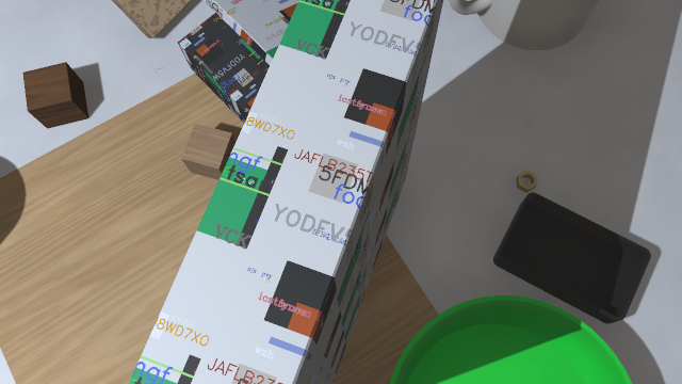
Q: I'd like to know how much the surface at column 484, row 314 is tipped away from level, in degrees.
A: 71 degrees
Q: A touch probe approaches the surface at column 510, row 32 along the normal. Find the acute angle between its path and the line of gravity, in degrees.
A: 90 degrees
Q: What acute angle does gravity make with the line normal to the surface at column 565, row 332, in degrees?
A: 76 degrees
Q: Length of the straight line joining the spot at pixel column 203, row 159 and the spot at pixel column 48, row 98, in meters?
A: 0.121 metres
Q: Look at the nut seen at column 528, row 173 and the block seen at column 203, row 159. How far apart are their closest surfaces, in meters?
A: 0.202 metres
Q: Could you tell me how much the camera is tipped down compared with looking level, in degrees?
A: 72 degrees
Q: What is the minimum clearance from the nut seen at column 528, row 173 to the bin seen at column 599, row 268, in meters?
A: 0.006 metres
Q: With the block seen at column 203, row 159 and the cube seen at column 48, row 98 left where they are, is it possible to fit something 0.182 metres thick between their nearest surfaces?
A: no
